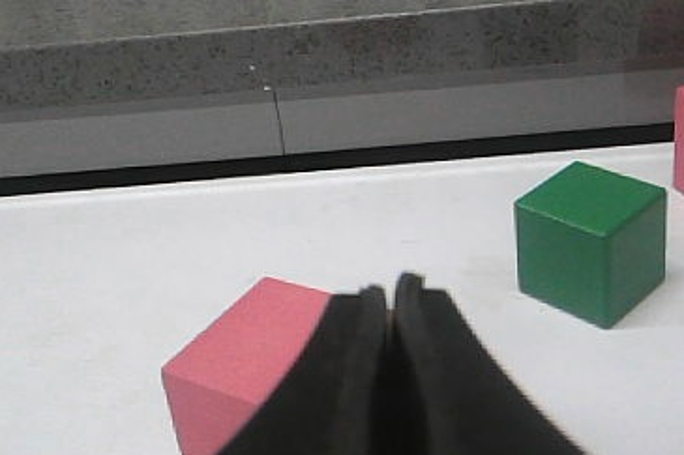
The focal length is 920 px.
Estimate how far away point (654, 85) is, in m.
0.54
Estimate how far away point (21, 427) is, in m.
0.39
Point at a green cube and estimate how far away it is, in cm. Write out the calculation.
Position in the image: (593, 221)
Endpoints: (587, 318), (592, 167)
Size in the image = sqrt((592 - 587)^2 + (318 - 167)^2) = 151 px
Actual size ≈ 6.9 cm
Depth = focal length * actual size / size in the image = 920 * 6.9 / 151 = 42.0 cm
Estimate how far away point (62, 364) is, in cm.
42.3
